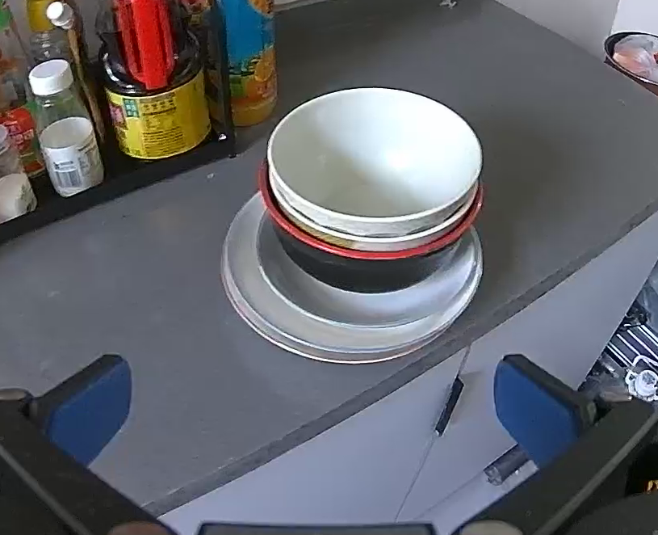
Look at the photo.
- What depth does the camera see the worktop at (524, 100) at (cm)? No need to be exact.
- 71 cm
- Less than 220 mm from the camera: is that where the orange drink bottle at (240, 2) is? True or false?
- False
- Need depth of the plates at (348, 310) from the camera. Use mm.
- 431 mm
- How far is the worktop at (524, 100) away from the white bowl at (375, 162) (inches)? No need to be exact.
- 13 in
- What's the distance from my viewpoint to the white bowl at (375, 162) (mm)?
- 487 mm
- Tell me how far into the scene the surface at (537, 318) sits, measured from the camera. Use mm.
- 601 mm
